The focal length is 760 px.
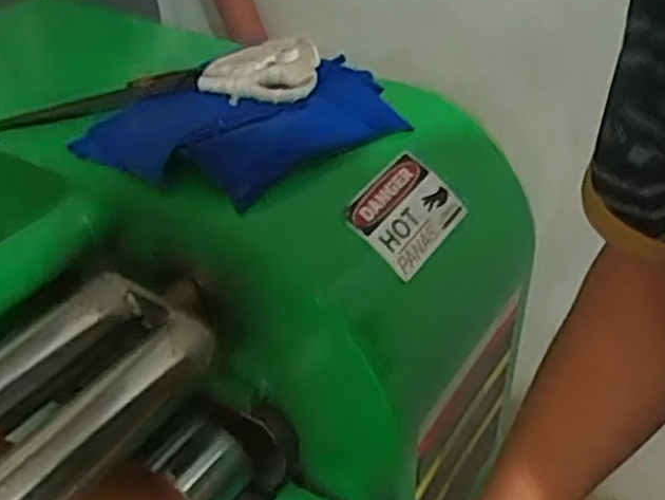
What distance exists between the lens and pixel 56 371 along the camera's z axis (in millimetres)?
499

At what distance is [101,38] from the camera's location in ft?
2.780

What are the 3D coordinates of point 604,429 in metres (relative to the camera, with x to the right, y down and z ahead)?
(0.169, 0.111, 0.456)

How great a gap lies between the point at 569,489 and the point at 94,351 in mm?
324

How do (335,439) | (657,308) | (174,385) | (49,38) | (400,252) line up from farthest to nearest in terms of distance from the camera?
1. (49,38)
2. (335,439)
3. (400,252)
4. (174,385)
5. (657,308)

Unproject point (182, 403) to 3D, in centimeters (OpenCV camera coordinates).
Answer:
(-10.4, 10.7, 52.4)

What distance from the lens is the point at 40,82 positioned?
881 millimetres

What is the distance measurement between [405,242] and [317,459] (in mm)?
202

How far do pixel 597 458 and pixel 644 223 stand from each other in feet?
0.538

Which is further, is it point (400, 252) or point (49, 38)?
point (49, 38)

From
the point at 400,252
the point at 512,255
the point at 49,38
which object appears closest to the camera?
the point at 400,252

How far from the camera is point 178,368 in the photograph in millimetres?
502

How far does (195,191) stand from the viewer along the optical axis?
0.537 m

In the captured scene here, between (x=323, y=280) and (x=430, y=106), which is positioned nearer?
(x=323, y=280)

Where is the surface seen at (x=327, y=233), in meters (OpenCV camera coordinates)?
(-0.003, -0.012, 0.593)

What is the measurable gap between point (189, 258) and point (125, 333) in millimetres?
73

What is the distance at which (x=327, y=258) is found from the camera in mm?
601

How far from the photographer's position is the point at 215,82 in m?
0.649

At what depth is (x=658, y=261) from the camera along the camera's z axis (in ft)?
1.403

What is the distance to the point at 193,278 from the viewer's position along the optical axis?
21.84 inches

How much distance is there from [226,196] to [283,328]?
0.406ft

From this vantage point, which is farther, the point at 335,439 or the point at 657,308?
the point at 335,439

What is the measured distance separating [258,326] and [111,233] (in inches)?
5.06
